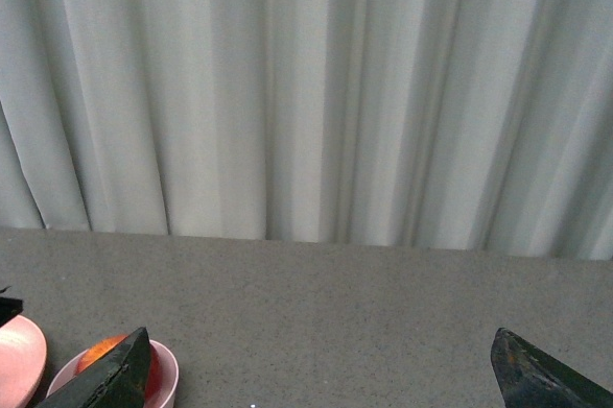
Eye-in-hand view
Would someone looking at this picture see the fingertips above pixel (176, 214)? No.
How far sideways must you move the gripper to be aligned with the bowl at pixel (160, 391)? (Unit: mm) Just about 129 mm to the left.
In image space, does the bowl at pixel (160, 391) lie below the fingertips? Yes.
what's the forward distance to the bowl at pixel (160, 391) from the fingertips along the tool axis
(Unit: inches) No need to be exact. That'd be 8 in.
